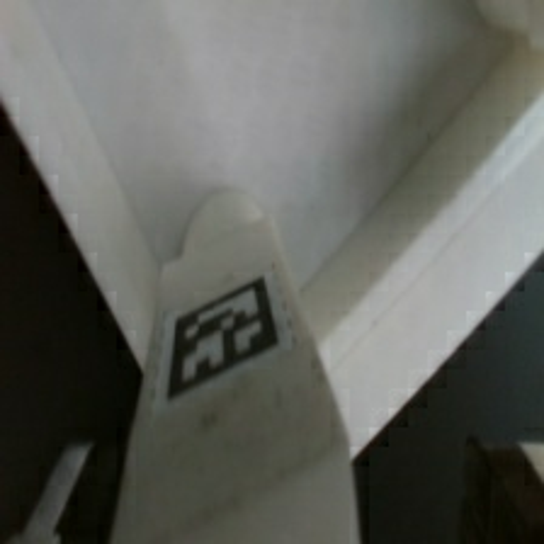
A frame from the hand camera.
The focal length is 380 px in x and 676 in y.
### Depth reading at the spot at x=443, y=159? (in metres) No need to be exact.
approx. 0.13 m

### How big is the depth gap between the spot at x=397, y=482 and the spot at x=64, y=355? (in metres) No need to be exact.
approx. 0.03 m

### How much more distant than the spot at x=265, y=222 is the spot at x=397, y=496? (in metres) No need to be exact.
approx. 0.06 m

### Give me the range from the camera to the spot at x=477, y=149. (in metres) No need to be exact.
approx. 0.12 m

### Please report the distance between the lens and the spot at x=409, y=224. (in metres) No need to be exact.
approx. 0.12 m

